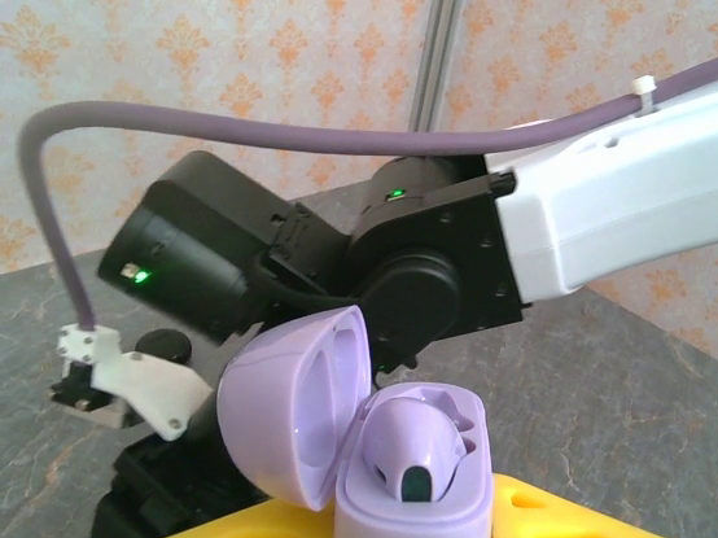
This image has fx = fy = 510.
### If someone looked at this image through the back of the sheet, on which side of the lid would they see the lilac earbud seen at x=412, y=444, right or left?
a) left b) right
a

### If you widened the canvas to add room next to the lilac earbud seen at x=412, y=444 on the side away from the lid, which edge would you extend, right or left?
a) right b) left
a

